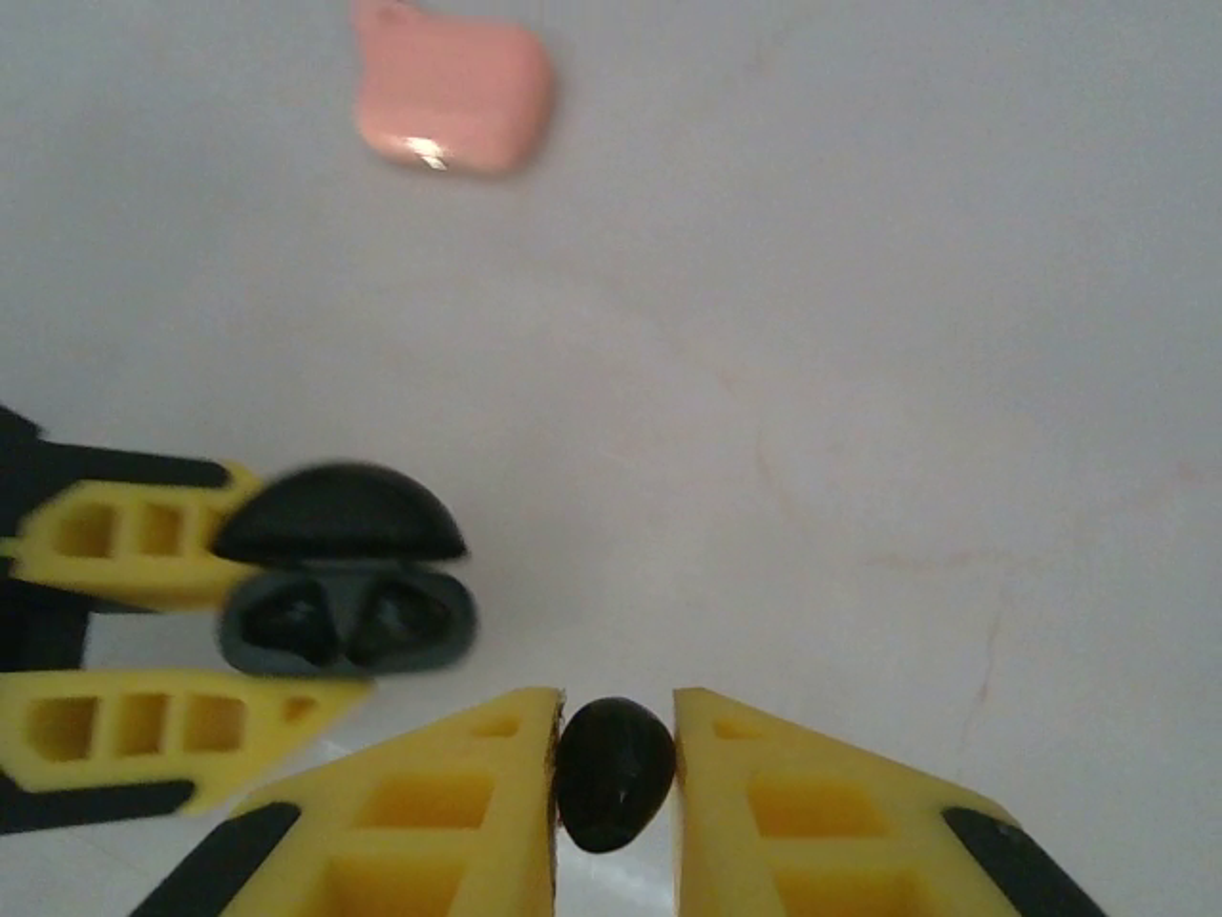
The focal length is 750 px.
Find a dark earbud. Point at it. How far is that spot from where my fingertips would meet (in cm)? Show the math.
Where the fingertips would meet: at (618, 727), depth ≈ 9.4 cm
Dark earbud: at (615, 768), depth ≈ 8.3 cm
Forward = object depth - fingertip depth = 8.3 - 9.4 = -1.1 cm
Right of the fingertips ≈ 0.0 cm
Down from the fingertips ≈ 0.1 cm
Distance = sqrt(forward^2 + right^2 + down^2) = sqrt((-1.1)^2 + 0.0^2 + 0.1^2) = 1.1 cm
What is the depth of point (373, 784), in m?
0.068
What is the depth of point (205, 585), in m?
0.146
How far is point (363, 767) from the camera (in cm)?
7.0
